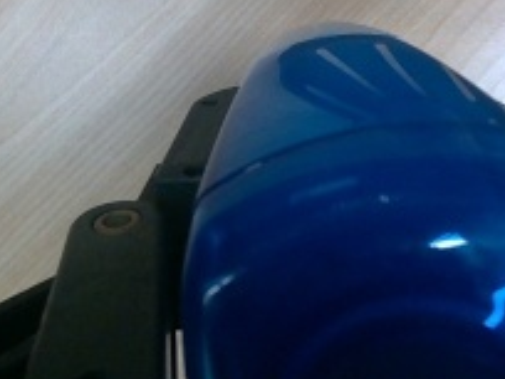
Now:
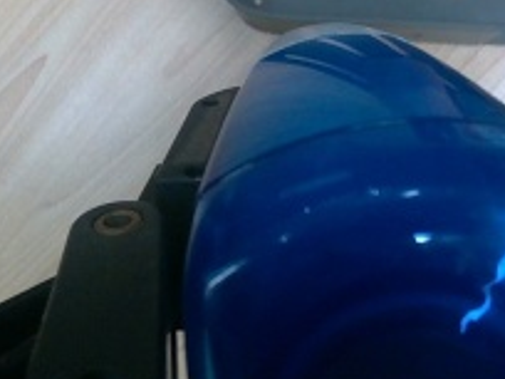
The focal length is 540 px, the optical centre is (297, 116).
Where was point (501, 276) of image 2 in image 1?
moved
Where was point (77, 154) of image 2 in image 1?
[15, 89]
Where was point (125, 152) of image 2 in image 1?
[74, 87]
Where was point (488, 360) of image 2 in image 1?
on the gripper
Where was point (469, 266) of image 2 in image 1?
on the gripper
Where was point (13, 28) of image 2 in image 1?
out of view
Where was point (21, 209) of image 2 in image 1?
out of view
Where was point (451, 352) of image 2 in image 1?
on the gripper
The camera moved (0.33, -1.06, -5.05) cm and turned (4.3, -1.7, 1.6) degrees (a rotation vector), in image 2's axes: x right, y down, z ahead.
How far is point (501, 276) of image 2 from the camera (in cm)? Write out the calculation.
Match in image 1: it moved, so can't triangulate
Depth by eye ≈ 6.2 cm
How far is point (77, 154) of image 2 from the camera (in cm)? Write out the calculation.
Match in image 1: (15, 89)
Lens distortion: small
Corrected for the turn = (15, 89) rotated by (-4.3, 1.7, -1.6) degrees = (35, 137)
Shift in x = 35 - 77 = -42 px
Pixels from centre = 35 - 297 = -262 px
Depth = (focal length * move right - pixels from centre * move ahead) / shift = (540 * 0.33 - (-262) * (-5.05)) / (-42) = (178.2 - 1323.1) / (-42) = -1144.9 / (-42) = 27.3 cm
